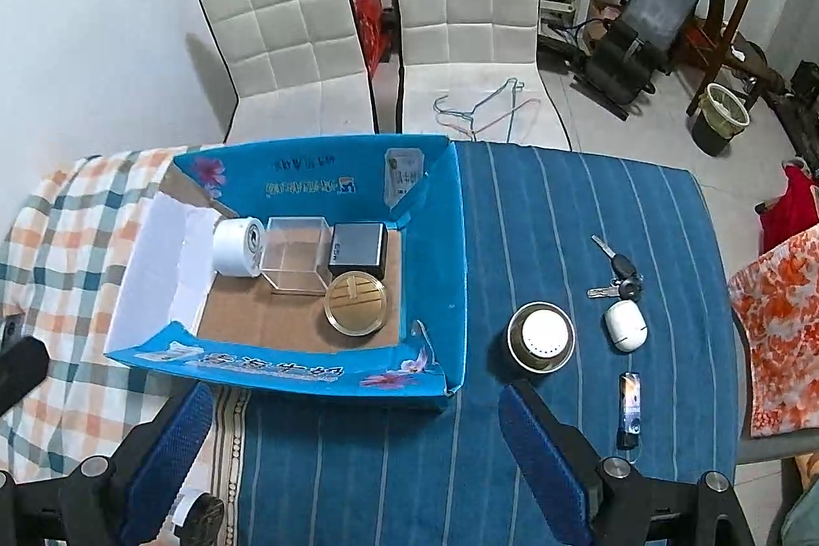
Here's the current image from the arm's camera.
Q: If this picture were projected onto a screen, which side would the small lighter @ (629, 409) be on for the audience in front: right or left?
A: right
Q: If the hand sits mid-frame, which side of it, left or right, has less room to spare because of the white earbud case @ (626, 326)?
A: right
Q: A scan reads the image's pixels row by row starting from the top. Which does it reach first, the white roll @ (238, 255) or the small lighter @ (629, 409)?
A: the white roll
